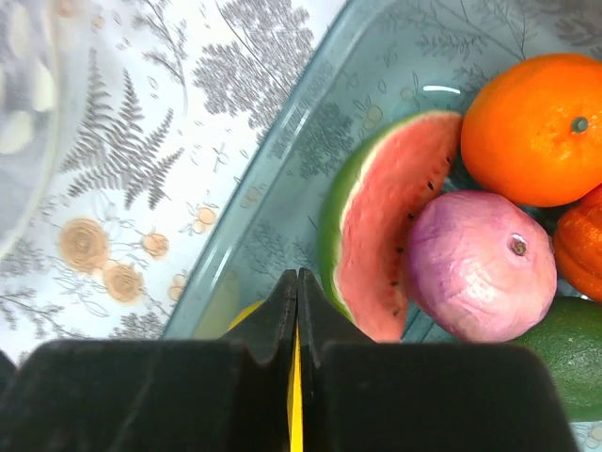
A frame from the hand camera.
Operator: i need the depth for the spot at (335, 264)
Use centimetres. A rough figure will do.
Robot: Approximately 20 centimetres.
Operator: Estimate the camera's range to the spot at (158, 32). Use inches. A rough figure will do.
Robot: Approximately 10 inches.
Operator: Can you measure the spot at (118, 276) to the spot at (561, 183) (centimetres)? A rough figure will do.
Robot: Approximately 28 centimetres.
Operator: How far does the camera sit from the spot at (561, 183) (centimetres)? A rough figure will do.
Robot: Approximately 17 centimetres.
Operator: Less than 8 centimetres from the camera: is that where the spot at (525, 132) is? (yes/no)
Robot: No.
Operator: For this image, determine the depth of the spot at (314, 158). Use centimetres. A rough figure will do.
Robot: Approximately 25 centimetres.
